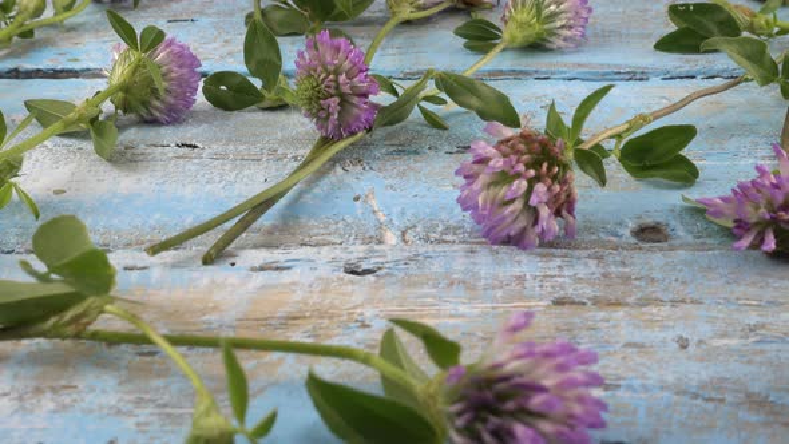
1. Can the hand, opened 2 in, get around the purple clover blossom at pixel (519, 187)?
a) Yes
b) No
a
2. Would the clover bud at pixel (334, 86) make it through a 0.46 in-wide passage?
a) No
b) Yes
a
3. how long is the small green leaflet at pixel (479, 98) actually, not in the image
a) 0.8 in
b) 1.8 in
a
4. How far away from the viewer does the leafy stem at pixel (256, 345) sit?
a) 9.7 in
b) 4.4 in
a
5. Please give distance of the leafy stem at pixel (256, 345) from the small green leaflet at pixel (479, 98).
a) 2.2 in
b) 4.6 in
b
